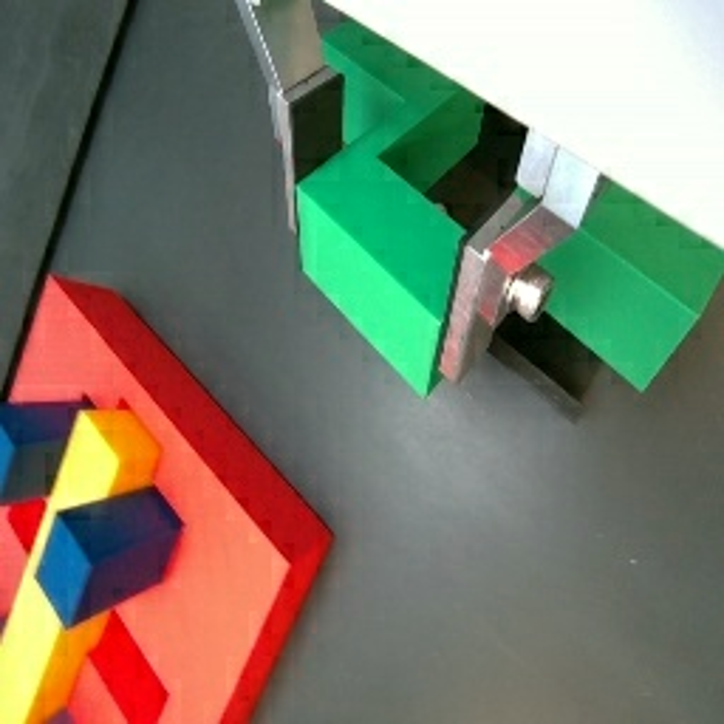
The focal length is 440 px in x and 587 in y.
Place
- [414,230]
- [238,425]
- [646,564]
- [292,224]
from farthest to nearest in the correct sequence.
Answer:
[238,425] > [646,564] > [292,224] > [414,230]

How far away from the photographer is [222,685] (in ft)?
0.78

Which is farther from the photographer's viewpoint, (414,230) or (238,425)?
(238,425)

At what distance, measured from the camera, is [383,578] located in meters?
0.26

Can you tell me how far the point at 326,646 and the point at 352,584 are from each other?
0.116 ft

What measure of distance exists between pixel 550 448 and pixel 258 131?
0.779 ft

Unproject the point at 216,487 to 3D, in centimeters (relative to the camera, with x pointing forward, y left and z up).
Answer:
(24.1, 7.5, -5.0)

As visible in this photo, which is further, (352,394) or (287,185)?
(352,394)

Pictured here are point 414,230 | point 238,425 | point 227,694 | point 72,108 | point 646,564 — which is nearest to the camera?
point 414,230

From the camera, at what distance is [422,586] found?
0.25 metres

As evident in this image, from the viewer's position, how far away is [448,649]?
0.24 m

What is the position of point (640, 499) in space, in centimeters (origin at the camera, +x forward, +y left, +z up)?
(21.0, -13.7, -4.8)

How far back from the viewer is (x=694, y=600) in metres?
0.20

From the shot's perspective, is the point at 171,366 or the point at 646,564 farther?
the point at 171,366

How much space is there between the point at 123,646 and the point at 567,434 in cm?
29.4

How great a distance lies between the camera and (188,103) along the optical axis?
0.33 metres

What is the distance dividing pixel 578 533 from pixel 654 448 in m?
0.05

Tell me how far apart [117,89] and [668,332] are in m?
0.40

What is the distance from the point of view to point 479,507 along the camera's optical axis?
23.9cm

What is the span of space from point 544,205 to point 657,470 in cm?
15.5

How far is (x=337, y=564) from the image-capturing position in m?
0.27

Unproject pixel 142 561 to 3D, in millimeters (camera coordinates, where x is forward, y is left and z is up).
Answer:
(231, 111, -77)

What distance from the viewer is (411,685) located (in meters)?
0.25
